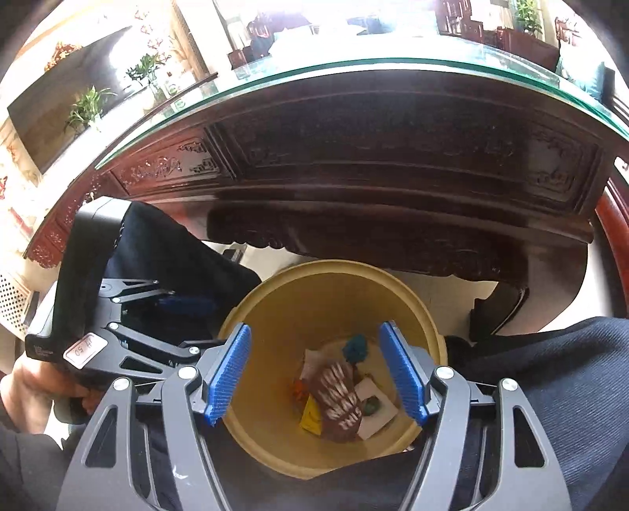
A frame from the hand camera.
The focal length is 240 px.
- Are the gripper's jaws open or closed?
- Open
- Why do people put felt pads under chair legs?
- To keep the chairs from scratching the floor and to reduce noise.
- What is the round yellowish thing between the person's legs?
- A bin
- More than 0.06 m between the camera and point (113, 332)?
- Yes.
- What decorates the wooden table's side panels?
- Carved relief patterns
